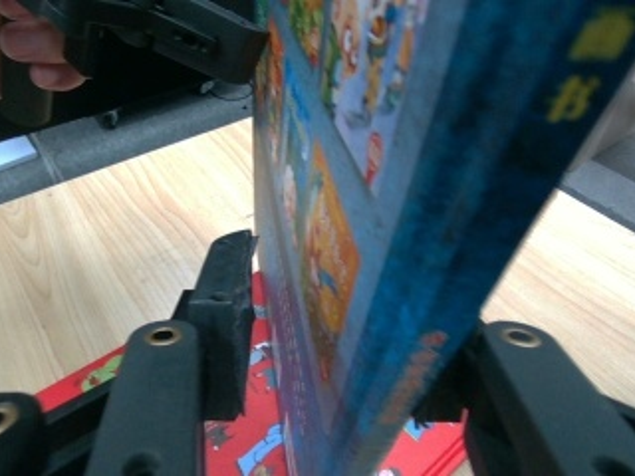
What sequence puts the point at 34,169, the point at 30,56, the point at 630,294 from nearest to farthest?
the point at 30,56 < the point at 630,294 < the point at 34,169

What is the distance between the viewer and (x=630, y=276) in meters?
0.392

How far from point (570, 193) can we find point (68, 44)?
1547mm

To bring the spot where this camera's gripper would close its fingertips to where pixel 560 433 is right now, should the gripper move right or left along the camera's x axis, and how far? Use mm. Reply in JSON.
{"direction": "right", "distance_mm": 30}

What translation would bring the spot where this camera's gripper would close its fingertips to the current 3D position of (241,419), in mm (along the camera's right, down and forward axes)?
(-42, 98, 131)

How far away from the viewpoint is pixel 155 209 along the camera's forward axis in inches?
15.81

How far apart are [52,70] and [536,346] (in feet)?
0.759

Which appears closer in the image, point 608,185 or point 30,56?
point 30,56

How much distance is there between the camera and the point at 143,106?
165.8 cm

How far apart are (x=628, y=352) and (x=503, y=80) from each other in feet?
1.265

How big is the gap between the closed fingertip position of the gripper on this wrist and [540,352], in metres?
0.058

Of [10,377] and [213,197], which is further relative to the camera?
[213,197]

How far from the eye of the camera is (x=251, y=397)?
253mm

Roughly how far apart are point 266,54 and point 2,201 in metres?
1.457

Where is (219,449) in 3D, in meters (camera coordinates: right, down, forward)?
(-0.054, 0.115, 0.230)

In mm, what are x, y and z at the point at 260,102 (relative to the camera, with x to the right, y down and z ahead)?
(-26, -62, 195)

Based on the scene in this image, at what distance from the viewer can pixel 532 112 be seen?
0.034 meters

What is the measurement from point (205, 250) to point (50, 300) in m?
0.129

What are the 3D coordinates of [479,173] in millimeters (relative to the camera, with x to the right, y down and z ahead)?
(13, -5, 38)

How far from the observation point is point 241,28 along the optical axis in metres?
0.154

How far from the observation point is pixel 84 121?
1.566 metres

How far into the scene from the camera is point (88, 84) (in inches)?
51.58

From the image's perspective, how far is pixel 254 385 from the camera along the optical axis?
25.8cm

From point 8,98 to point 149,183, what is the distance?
21.8cm

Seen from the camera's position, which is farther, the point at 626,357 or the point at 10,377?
the point at 626,357

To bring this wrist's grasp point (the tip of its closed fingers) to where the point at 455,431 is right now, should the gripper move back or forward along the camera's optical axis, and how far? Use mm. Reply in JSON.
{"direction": "forward", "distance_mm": 136}

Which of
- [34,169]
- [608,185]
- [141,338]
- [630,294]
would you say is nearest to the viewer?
[141,338]
